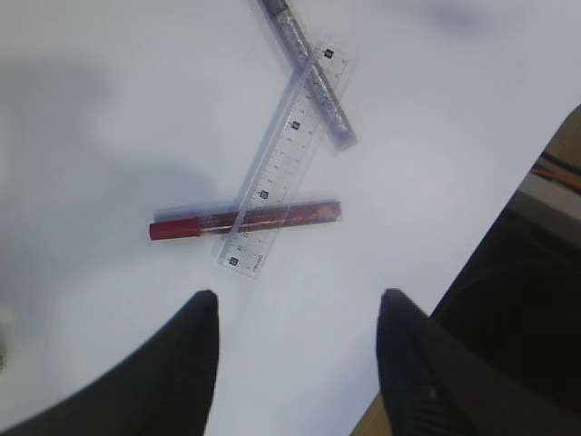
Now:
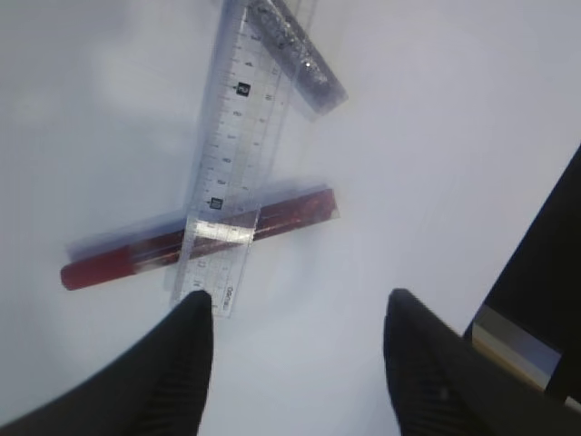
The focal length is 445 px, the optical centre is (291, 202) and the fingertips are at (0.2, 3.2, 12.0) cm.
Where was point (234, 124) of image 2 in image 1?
[285, 145]
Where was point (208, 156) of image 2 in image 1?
[265, 163]
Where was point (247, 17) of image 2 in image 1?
[305, 85]
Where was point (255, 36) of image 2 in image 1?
[309, 96]
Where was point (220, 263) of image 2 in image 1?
[257, 238]
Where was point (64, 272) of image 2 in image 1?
[151, 227]
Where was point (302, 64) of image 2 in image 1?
[333, 118]
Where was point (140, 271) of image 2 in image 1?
[202, 234]
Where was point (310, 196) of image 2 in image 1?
[324, 204]
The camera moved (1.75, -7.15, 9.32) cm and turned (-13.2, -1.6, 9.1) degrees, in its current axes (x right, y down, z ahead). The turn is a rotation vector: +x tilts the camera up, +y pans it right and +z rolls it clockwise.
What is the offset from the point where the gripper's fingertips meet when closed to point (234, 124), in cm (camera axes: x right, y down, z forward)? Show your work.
Match in image 1: (285, 145)
Lens distortion: small
With the camera's turn undone = (285, 145) rotated by (13.2, 1.6, -9.1) degrees = (280, 37)
Parallax in y = 37 - 124 = -87 px
Pixels from centre = 37 - 202 = -165 px
Depth = (focal length · move down - pixels from centre · move ahead) / parallax = (445 · (-7.15) - (-165) · 9.32) / (-87) = (-3181.75 - (-1537.8)) / (-87) = -1643.95 / (-87) = 18.9 cm
Right of the camera = (x - centre x) · depth / focal length = (234 - 291) · 18.9 / 445 = -2.4 cm
Down from the camera = (y - centre y) · depth / focal length = (124 - 202) · 18.9 / 445 = -3.3 cm
Offset = (right, down, depth) - fingertips = (-2.4, -3.3, 18.9) - (0.2, 3.2, 12.0) = (-2.6, -6.5, 6.9) cm
Between the fingers? no
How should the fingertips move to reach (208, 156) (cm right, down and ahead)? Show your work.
Match in image 1: (265, 163)
Lens distortion: small
With the camera's turn undone = (265, 163) rotated by (13.2, 1.6, -9.1) degrees = (262, 60)
Parallax in y = 60 - 156 = -96 px
Pixels from centre = 60 - 202 = -142 px
Depth = (focal length · move down - pixels from centre · move ahead) / parallax = (445 · (-7.15) - (-142) · 9.32) / (-96) = (-3181.75 - (-1323.44)) / (-96) = -1858.31 / (-96) = 19.4 cm
Right of the camera = (x - centre x) · depth / focal length = (208 - 291) · 19.4 / 445 = -3.6 cm
Down from the camera = (y - centre y) · depth / focal length = (156 - 202) · 19.4 / 445 = -2.0 cm
Offset = (right, down, depth) - fingertips = (-3.6, -2.0, 19.4) - (0.2, 3.2, 12.0) = (-3.8, -5.2, 7.4) cm
Between the fingers? no
